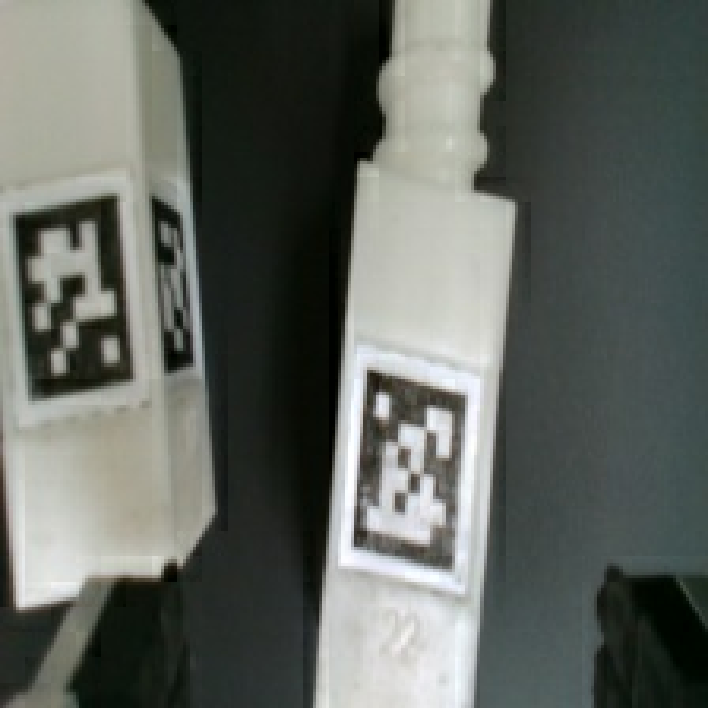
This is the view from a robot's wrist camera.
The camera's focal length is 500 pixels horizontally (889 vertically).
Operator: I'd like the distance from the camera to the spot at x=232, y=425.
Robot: 4.9 inches
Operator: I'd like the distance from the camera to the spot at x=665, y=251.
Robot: 5.1 inches
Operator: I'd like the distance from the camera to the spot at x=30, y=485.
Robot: 3.7 inches
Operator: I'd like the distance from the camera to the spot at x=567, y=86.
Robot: 5.0 inches
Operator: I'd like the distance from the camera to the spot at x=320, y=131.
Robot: 4.9 inches
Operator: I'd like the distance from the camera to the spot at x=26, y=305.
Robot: 3.6 inches
